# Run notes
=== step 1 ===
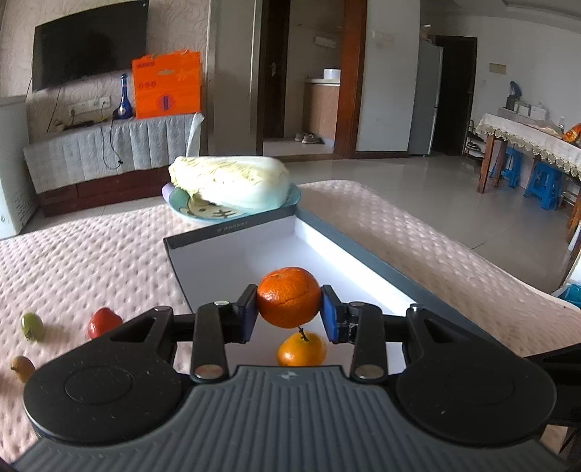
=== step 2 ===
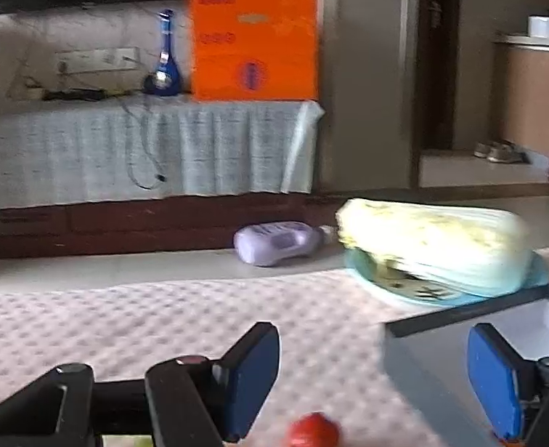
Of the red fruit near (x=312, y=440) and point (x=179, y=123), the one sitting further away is point (x=179, y=123).
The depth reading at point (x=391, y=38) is 84 inches.
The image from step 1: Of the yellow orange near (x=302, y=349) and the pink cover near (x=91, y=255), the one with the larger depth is the pink cover.
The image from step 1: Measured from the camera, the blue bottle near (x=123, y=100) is 56 inches away.
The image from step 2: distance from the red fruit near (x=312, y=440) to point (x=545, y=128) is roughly 124 inches
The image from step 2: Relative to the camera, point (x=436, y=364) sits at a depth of 16 inches.
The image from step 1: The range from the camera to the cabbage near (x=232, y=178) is 15 inches.
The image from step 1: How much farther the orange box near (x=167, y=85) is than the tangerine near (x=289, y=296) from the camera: 46 inches.
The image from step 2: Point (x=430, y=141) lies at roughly 139 inches from the camera.
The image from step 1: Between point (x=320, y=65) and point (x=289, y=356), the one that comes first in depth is point (x=289, y=356).
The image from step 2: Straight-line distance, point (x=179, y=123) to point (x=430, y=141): 89 inches.
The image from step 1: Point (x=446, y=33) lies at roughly 121 inches from the camera.
